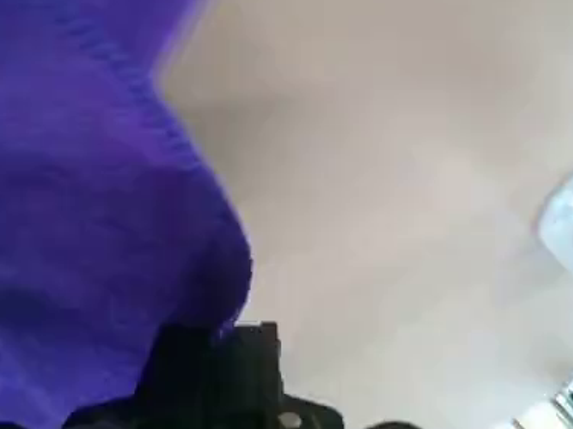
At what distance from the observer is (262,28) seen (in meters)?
0.172

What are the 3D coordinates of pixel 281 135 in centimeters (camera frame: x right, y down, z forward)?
(-0.2, -2.8, 20.9)

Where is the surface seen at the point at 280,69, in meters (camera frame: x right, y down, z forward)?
(-0.002, -0.047, 0.187)

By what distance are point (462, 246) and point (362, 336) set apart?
0.082m

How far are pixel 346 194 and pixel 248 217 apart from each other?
0.045 metres

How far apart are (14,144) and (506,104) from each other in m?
0.201

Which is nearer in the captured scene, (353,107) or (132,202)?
(132,202)

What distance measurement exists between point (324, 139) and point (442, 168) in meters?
0.077

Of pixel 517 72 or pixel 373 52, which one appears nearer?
pixel 373 52

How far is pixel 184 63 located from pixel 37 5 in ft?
0.152

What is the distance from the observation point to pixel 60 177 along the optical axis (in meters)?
0.163

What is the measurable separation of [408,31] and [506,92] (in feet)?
0.243

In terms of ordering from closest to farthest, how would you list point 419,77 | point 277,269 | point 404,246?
point 419,77, point 277,269, point 404,246

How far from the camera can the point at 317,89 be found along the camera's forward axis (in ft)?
0.658

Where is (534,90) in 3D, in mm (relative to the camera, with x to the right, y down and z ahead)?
(108, -55, 261)

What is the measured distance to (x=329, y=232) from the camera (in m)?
0.270

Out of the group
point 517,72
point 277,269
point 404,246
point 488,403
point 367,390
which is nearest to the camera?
point 517,72

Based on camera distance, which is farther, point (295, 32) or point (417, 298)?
point (417, 298)

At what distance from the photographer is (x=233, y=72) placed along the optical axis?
0.179 metres

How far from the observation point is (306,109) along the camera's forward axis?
205mm

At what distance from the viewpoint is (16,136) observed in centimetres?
15.3

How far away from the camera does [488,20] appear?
0.704 ft

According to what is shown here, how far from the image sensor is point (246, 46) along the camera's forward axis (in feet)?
0.572
